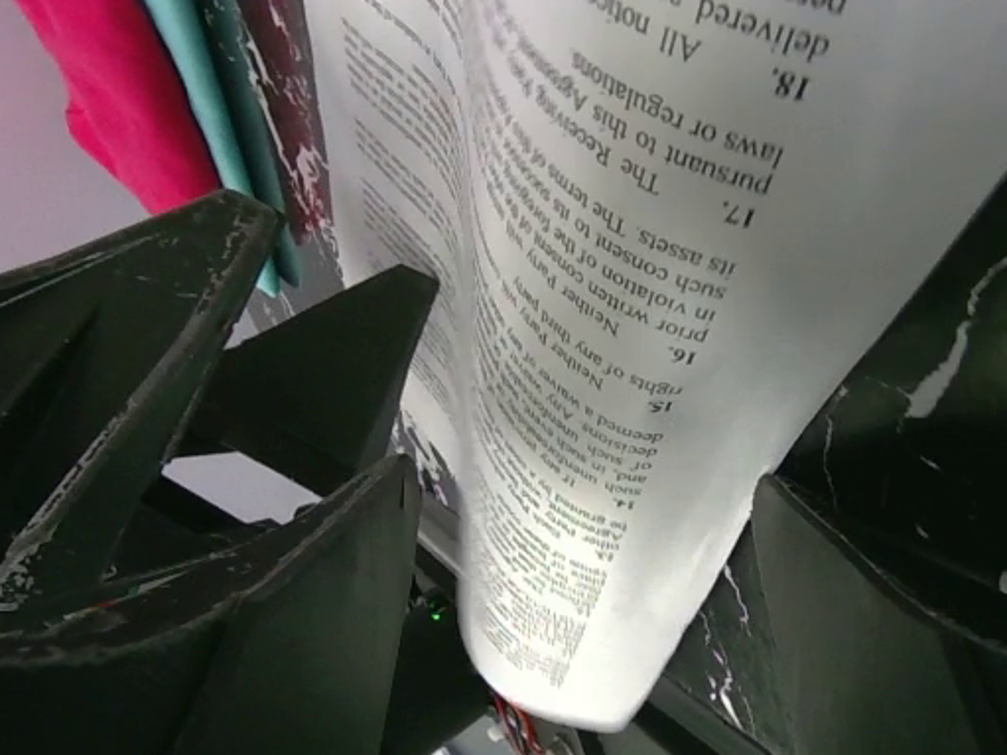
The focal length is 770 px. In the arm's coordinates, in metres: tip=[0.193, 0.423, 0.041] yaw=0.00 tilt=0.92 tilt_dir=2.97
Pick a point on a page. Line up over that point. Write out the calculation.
Page: at (680, 148)
Where the gripper would land: (619, 472)
Error right in the image ≈ 0.005 m
Error up in the image ≈ 0.068 m
Image right, in the arm's axes = (cos(yaw), sin(yaw)) = (cos(0.00), sin(0.00)) = (1.000, 0.000)
Image up, in the arm's axes = (-sin(yaw), cos(yaw)) = (0.000, 1.000)
Move = error right * image right + error up * image up = 0.005 * (1.000, 0.000) + 0.068 * (0.000, 1.000) = (0.005, 0.068) m
Target = tip + move = (0.193, 0.423) + (0.005, 0.068) = (0.198, 0.491) m
Length of the move = sqrt(0.005^2 + 0.068^2) = 0.068 m
Lined up before the move (within 0.02 m)? 0.068 >= 0.02, so no
